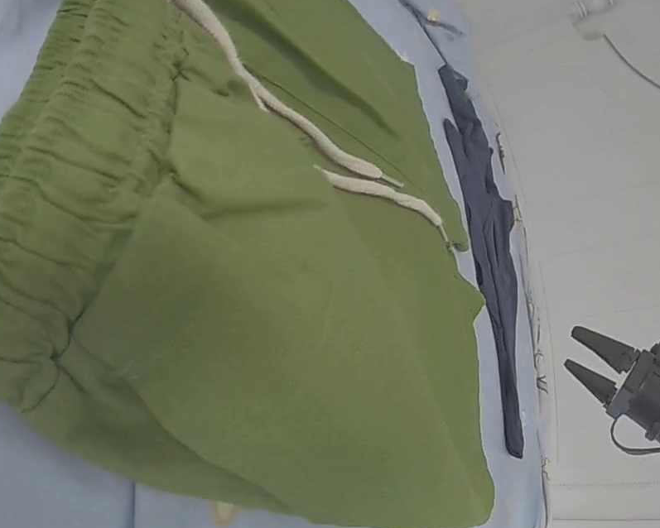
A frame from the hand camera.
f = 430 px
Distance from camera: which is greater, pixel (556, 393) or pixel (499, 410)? Pixel (556, 393)
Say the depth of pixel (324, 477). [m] 0.147 metres
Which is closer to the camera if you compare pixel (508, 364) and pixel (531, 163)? Pixel (508, 364)
